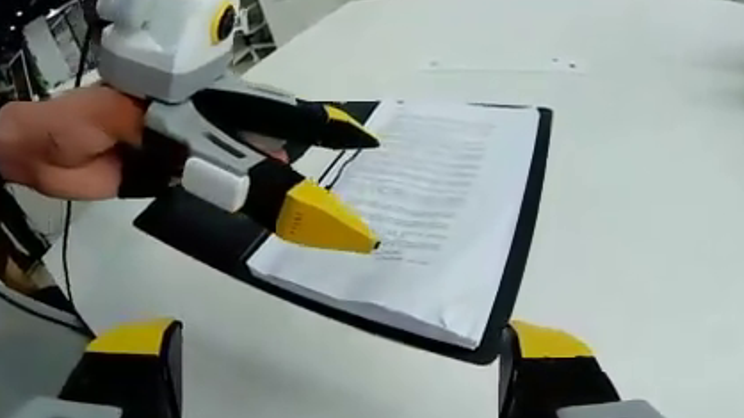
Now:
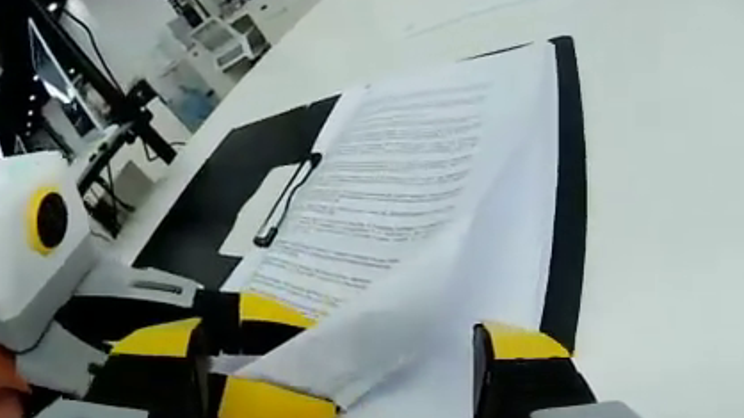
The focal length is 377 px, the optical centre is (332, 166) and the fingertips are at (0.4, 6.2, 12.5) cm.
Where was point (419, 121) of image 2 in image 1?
[439, 140]
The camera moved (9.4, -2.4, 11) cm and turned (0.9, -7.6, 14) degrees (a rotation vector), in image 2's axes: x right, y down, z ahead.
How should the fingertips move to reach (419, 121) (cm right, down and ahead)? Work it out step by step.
Match in image 1: (439, 140)
Lens distortion: small
With the camera's turn undone = (439, 140) rotated by (-0.9, 7.6, -14) degrees = (485, 112)
Shift in x = 485 - 419 = 66 px
Pixels from centre = 485 - 332 = 153 px
Depth = (focal length * move right - pixels from centre * move ahead) / shift = (377 * 9.4 - 153 * 11) / 66 = (3543.8 - 1683) / 66 = 1860.8 / 66 = 28.2 cm
Right of the camera = (x - centre x) * depth / focal length = (419 - 332) * 28.2 / 377 = 6.5 cm
Down from the camera = (y - centre y) * depth / focal length = (121 - 166) * 28.2 / 377 = -3.4 cm
From the fingertips = (right, down, depth) - fingertips = (6.5, -3.4, 28.2) - (0.4, 6.2, 12.5) = (6.1, -9.6, 15.7) cm
Is that point where the fingertips would close? no
